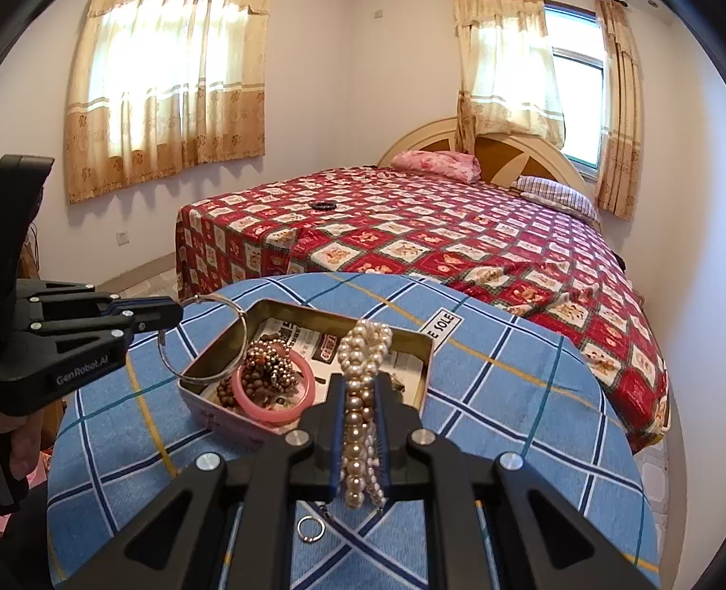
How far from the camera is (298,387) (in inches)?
10.51

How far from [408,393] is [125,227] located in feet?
6.555

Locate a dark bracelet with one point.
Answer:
[324,205]

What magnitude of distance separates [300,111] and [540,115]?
1941 mm

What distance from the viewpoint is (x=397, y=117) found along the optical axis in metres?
2.208

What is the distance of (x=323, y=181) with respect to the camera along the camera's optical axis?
1.368 m

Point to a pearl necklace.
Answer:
(363,355)

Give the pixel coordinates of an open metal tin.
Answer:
(223, 402)

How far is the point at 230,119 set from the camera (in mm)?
1614

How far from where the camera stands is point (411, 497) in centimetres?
6.1

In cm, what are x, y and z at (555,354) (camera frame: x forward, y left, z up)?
(29.7, -24.1, -7.1)

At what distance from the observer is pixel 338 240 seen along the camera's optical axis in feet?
2.028

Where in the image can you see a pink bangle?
(304, 402)

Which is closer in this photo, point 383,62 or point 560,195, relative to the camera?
point 560,195

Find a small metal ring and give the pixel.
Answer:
(311, 528)

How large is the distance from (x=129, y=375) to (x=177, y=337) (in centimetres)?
8.1

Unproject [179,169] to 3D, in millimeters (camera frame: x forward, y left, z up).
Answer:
(1479, 1186, 836)

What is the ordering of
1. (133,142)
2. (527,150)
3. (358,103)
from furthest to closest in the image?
1. (358,103)
2. (527,150)
3. (133,142)

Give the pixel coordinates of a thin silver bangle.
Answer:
(245,338)

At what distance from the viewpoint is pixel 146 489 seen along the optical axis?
142mm

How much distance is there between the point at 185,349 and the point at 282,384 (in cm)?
13.5

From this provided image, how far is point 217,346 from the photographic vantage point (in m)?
0.252

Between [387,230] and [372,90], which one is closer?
[387,230]
